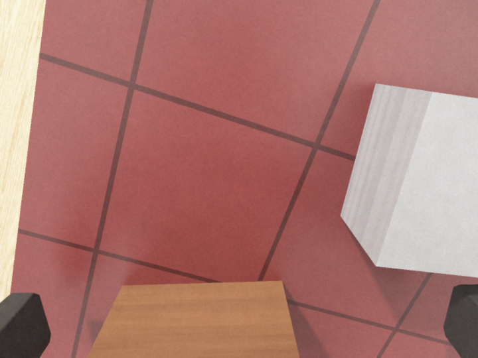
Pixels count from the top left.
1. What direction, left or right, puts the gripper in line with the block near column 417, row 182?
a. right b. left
a. right
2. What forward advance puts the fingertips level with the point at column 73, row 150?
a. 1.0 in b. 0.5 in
b. 0.5 in
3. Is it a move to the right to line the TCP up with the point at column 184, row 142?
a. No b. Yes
a. No
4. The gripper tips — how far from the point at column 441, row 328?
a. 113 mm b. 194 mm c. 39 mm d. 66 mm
d. 66 mm
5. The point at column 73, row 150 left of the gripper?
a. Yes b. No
a. Yes
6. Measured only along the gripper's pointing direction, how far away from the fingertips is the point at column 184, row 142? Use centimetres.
1.3 cm
